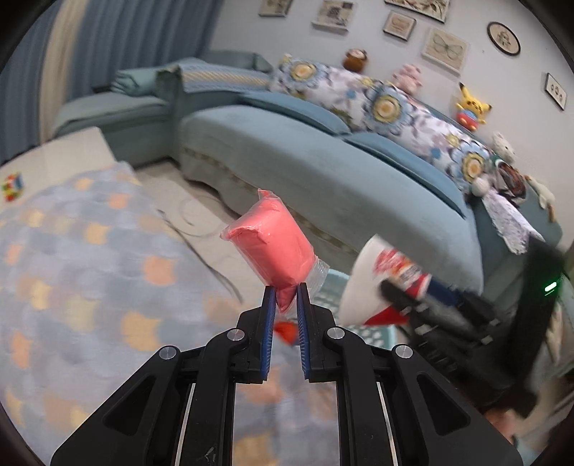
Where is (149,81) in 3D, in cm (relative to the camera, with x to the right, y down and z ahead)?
(-84.4, -95.6, 89.5)

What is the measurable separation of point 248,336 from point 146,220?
0.33 m

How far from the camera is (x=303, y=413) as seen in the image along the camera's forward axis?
174mm

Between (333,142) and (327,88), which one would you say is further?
(327,88)

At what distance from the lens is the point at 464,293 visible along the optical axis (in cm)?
15.3

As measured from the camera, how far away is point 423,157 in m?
0.89

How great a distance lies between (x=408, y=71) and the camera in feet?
2.96

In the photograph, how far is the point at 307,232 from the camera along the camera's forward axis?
31.59 inches

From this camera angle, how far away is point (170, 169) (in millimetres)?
1175

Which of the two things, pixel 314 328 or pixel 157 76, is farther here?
pixel 157 76

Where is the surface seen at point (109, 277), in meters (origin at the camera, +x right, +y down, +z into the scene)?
(-0.234, 0.053, 0.217)

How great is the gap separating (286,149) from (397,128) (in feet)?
2.13

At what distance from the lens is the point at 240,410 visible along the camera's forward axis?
16.3 centimetres

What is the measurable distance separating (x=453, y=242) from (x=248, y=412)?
720 mm

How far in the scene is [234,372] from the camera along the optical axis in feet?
0.20

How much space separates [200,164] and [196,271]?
2.920ft
